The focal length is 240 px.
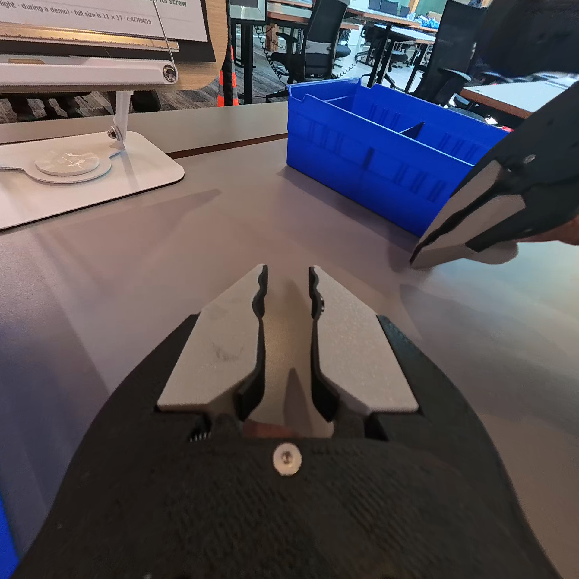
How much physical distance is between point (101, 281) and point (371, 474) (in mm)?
248

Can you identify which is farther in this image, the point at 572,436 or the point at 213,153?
the point at 213,153

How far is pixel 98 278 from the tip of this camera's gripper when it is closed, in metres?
0.179

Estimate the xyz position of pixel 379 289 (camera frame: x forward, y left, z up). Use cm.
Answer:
(26.2, -9.7, 0.0)

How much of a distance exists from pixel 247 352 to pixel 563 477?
0.841ft

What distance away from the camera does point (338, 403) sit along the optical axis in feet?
0.225

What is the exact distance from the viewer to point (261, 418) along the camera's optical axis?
16.7 cm

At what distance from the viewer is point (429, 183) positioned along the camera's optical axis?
28.3 centimetres

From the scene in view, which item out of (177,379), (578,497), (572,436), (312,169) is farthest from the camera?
(312,169)

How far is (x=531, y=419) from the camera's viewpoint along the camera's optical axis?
0.197m

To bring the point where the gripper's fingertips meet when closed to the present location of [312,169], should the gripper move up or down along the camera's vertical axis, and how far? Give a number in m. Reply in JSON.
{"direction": "up", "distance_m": 0.171}

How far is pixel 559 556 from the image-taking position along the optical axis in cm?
14.6

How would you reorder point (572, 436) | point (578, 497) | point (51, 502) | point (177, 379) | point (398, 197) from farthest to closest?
point (398, 197), point (572, 436), point (578, 497), point (51, 502), point (177, 379)

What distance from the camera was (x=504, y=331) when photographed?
252 mm

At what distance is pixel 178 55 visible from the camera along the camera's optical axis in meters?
0.224

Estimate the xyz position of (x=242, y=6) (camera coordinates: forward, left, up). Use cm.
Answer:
(58.6, 11.4, 68.3)

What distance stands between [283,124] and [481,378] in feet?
1.825

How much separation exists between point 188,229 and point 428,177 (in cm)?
28.0

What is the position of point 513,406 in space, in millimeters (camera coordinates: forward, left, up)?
(201, -186, -97)

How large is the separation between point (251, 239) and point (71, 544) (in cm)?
25.8

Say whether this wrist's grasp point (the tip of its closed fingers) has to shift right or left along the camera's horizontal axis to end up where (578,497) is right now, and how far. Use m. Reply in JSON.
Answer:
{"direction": "right", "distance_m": 0.199}

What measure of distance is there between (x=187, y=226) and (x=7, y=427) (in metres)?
0.206

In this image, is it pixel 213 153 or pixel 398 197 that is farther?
pixel 213 153

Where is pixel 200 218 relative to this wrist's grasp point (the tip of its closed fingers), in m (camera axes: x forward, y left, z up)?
(0.133, 0.105, 0.069)

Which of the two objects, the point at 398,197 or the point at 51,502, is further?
the point at 398,197

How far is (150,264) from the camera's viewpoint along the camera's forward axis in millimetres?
232

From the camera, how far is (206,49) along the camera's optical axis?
23.5cm
